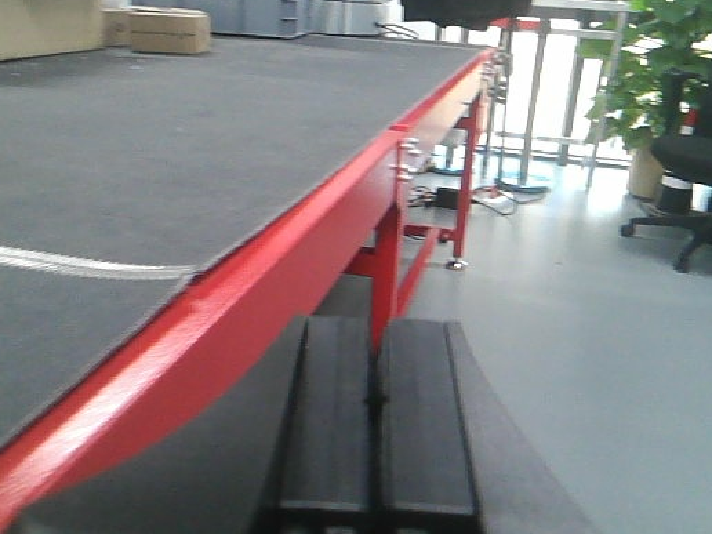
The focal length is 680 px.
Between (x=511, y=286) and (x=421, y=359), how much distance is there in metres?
2.513

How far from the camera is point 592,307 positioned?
242.1cm

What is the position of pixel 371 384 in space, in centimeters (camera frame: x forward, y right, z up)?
(10.0, 0.2, -1.7)

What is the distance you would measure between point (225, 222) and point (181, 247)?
0.069 meters

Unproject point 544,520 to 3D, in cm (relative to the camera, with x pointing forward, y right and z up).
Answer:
(7.3, 2.0, -2.6)

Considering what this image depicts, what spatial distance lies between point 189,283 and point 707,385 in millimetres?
1909

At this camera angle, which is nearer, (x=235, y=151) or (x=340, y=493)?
(x=340, y=493)

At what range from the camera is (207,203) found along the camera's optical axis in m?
0.646

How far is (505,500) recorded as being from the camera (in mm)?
77

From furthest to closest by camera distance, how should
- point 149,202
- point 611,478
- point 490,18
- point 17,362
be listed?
point 490,18 > point 611,478 > point 149,202 > point 17,362

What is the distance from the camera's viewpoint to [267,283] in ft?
1.703

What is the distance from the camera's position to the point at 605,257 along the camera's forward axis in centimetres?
288.1

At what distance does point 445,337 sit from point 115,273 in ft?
1.377

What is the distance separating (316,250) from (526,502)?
0.579 meters

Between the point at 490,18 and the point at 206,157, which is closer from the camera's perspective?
the point at 206,157

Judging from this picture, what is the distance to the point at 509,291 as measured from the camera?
2.511 meters

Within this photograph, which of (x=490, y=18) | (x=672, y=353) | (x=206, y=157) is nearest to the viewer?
(x=206, y=157)

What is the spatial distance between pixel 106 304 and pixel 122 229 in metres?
0.149

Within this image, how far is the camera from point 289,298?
58.1 cm

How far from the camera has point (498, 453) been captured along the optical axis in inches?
3.40

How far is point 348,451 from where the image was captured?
0.087m

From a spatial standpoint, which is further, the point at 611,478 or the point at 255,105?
the point at 611,478

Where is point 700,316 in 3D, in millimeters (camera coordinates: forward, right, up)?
(2406, 1213, -173)
